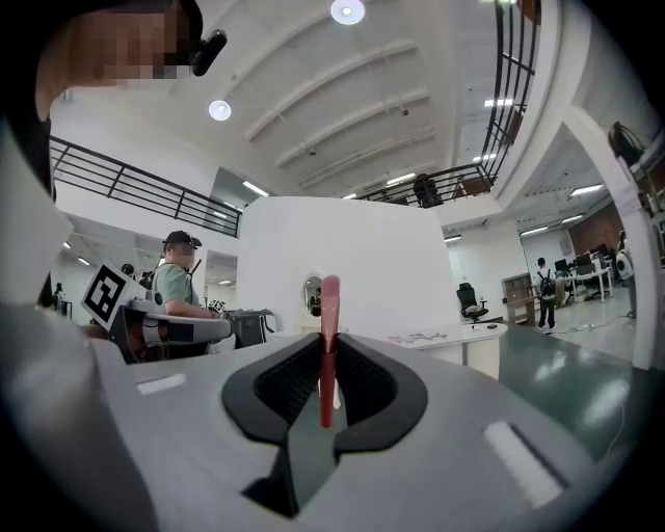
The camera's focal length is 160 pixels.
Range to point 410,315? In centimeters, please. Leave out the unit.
153.5
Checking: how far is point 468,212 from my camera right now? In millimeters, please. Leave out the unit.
2486
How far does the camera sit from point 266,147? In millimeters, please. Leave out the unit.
4537
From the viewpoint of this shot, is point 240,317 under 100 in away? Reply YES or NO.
YES
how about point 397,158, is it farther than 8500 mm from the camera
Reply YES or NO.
NO
